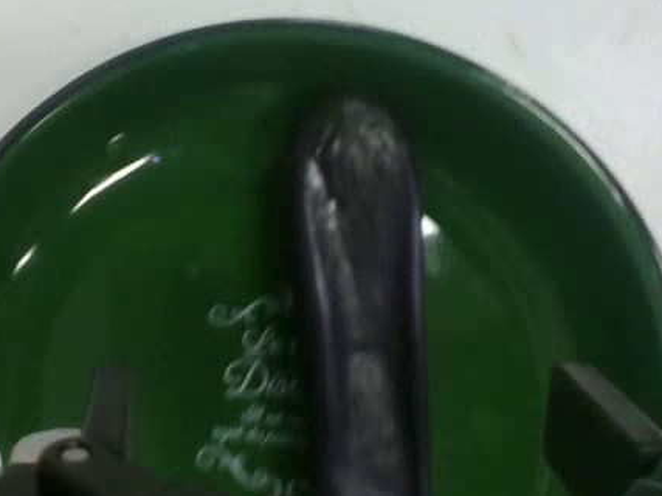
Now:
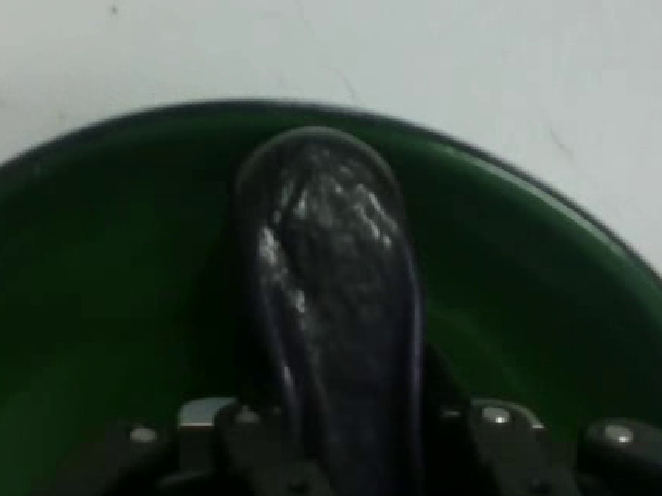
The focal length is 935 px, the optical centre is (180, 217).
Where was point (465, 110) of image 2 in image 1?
[442, 19]
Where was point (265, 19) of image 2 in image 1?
out of view
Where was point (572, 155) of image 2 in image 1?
[526, 51]
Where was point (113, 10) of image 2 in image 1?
out of view
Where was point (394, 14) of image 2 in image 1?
out of view
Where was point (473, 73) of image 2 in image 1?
out of view
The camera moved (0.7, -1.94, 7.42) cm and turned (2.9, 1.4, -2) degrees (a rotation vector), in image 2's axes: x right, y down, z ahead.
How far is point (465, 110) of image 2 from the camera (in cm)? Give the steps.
Match in image 1: (442, 19)
Lens distortion: small
Without the rotation = (442, 19) rotated by (-2.9, -1.4, 2) degrees = (421, 78)
Shift in x = 421 - 465 = -44 px
Pixels from centre = 421 - 180 = 241 px
Depth = (focal length · move right - pixels from centre · move ahead) / shift = (935 · 0.7 - 241 · 7.42) / (-44) = (654.5 - 1788.22) / (-44) = -1133.72 / (-44) = 25.8 cm
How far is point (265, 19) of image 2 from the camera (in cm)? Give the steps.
Match in image 1: out of view, so can't triangulate
Depth by eye ≈ 26.9 cm
